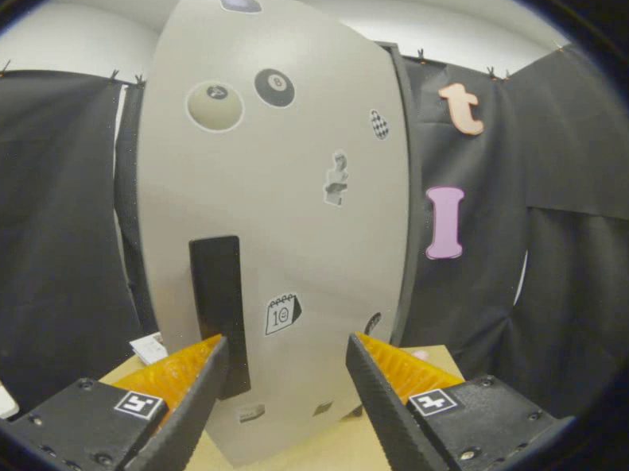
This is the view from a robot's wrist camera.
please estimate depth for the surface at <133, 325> 94.7 cm
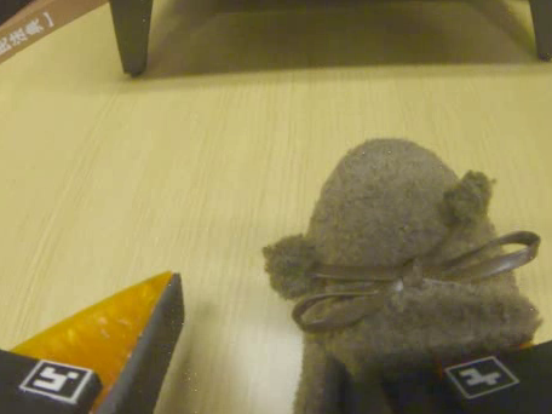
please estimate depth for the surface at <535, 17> 21.7 cm
